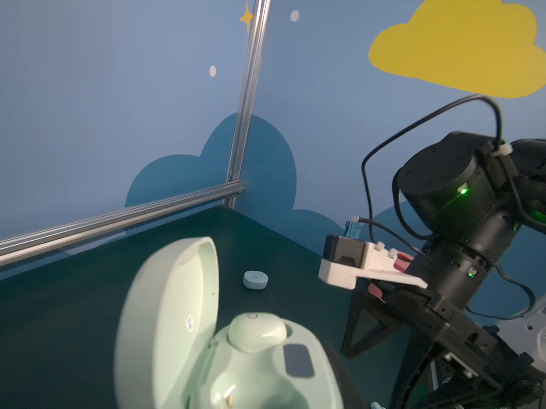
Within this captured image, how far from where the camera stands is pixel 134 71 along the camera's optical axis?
45.2 centimetres

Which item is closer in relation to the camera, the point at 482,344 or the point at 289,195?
the point at 482,344

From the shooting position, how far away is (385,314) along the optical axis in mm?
271

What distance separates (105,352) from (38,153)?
1.058 feet

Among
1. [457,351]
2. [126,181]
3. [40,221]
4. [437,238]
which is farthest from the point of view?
[126,181]

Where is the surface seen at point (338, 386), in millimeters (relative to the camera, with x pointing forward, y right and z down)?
(64, 19, 50)

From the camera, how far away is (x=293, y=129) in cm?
71.6

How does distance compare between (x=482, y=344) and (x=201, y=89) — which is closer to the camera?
(x=482, y=344)

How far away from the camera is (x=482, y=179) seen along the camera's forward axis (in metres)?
0.19

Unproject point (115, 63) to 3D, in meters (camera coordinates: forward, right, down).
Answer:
(0.421, -0.289, -0.240)

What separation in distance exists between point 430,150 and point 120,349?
26.7 cm

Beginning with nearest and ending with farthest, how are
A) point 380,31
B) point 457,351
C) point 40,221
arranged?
point 457,351 → point 40,221 → point 380,31

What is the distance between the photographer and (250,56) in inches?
27.55

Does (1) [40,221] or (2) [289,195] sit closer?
(1) [40,221]

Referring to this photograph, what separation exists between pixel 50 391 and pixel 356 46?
2.735 ft

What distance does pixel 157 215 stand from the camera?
1.804ft

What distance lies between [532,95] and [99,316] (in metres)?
0.90

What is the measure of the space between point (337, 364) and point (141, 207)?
0.56 metres

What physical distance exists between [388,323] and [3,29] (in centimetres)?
60.3

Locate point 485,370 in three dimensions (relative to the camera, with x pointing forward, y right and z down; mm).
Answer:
(179, 165, 121)

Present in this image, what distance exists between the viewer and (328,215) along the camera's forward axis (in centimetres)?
72.5

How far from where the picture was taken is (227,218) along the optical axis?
764mm

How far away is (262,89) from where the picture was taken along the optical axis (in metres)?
0.73
